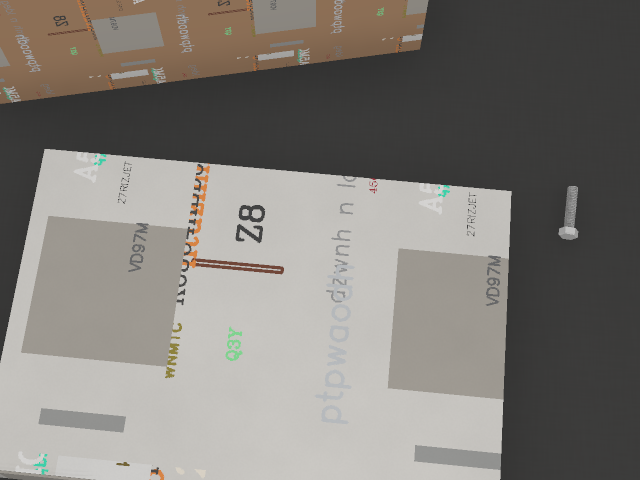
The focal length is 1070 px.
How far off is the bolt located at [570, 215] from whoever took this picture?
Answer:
50.1 centimetres
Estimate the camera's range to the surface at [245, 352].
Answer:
46.5 centimetres
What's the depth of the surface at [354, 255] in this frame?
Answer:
48.1 centimetres
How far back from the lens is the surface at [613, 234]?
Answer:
50.4 centimetres
